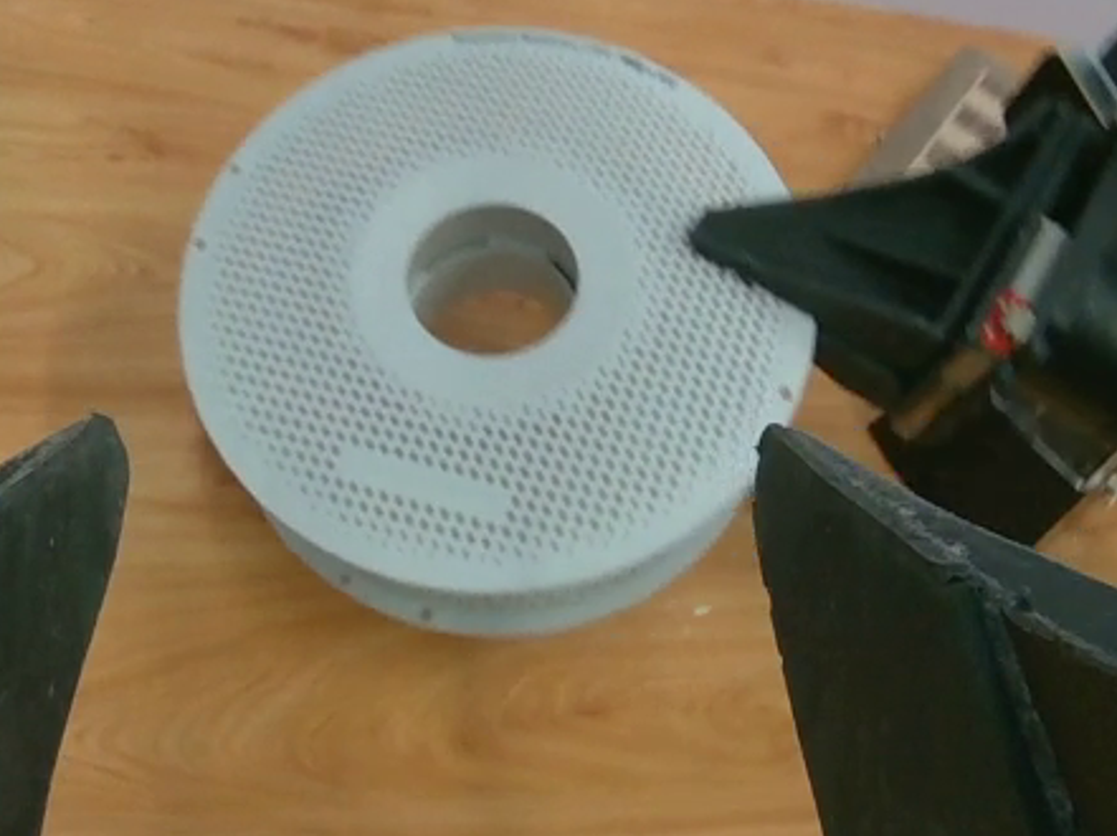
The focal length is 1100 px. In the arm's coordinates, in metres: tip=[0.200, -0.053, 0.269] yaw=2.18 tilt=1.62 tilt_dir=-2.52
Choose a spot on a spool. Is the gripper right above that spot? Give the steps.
Spool: at (492, 363)
Spot straight below the gripper: below the image
Error right in the image ≈ 0.047 m
Error up in the image ≈ 0.120 m
Image right, in the arm's axes = (cos(yaw), sin(yaw)) = (cos(2.18), sin(2.18)) = (-0.572, 0.820)
Image up, in the arm's axes = (-sin(yaw), cos(yaw)) = (-0.820, -0.572)
Move = error right × image right + error up × image up = 0.047 × (-0.572, 0.820) + 0.120 × (-0.820, -0.572) = (-0.125, -0.030) m
New position = tip + move = (0.200, -0.053) + (-0.125, -0.030) = (0.075, -0.083) m
Length of the move = √((-0.125)² + (-0.030)²) = 0.129 m
Lined up (within 0.02 m)? 0.129 ≥ 0.02, so no
